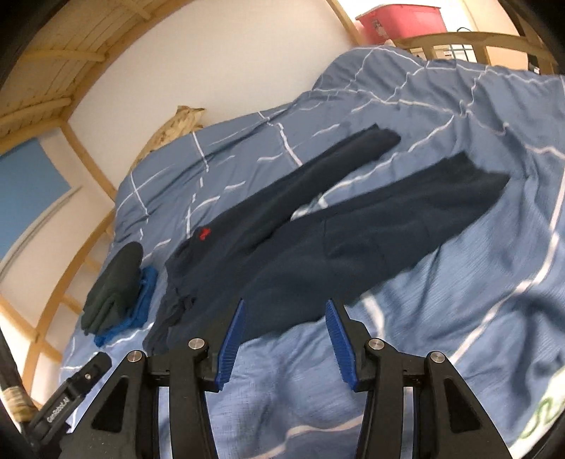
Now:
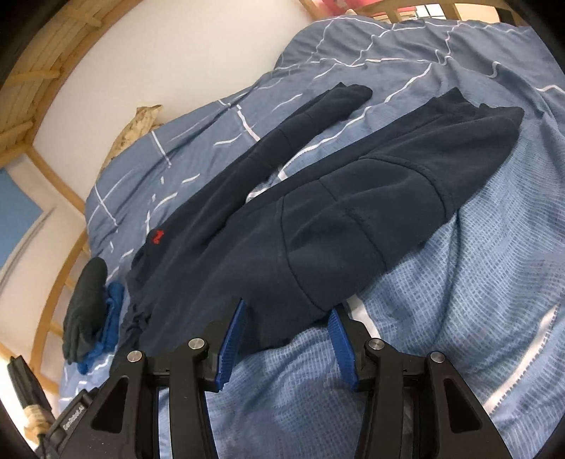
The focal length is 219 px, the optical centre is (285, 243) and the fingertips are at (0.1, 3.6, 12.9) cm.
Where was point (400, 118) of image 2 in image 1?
[418, 172]
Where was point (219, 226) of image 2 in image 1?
[266, 234]
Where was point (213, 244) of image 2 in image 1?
[260, 248]
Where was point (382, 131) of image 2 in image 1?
[402, 181]
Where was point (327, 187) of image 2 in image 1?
[358, 219]
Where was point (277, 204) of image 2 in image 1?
[319, 226]
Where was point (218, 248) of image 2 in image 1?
[266, 252]
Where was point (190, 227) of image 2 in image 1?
[238, 231]
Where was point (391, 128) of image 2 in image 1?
[409, 179]
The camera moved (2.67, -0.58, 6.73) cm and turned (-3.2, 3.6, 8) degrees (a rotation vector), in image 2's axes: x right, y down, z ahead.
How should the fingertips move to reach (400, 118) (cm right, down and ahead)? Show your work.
Match in image 1: (418, 172)
Lens distortion: too large to triangulate
Depth by eye ~ 15.2 cm
Right of the camera ~ 10.3 cm
Down from the camera ~ -11.2 cm
Offset = (right, down, depth) - fingertips = (10.3, -11.2, 15.2) - (0.1, 3.6, 12.9) = (10.2, -14.8, 2.3) cm
Is that point where the fingertips would close? no
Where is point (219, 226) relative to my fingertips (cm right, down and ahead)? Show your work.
Match in image 1: (266, 234)
Lens distortion: too large to triangulate
Depth by eye ~ 23.2 cm
Right of the camera ~ -7.3 cm
Down from the camera ~ -1.9 cm
Offset = (right, down, depth) - fingertips = (-7.3, -1.9, 23.2) - (0.1, 3.6, 12.9) = (-7.4, -5.5, 10.3) cm
Is that point where the fingertips would close? no
